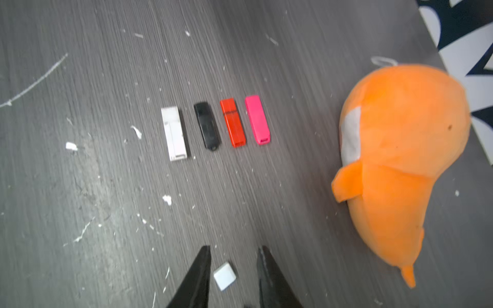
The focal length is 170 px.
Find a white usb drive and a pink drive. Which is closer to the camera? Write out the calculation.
White usb drive: at (173, 132), depth ~ 18.8 cm
Pink drive: at (252, 100), depth ~ 21.4 cm
Compare the depths: 18.8 < 21.4
Answer: white usb drive
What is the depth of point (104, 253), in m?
0.161
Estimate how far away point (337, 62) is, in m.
0.267
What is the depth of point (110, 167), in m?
0.176
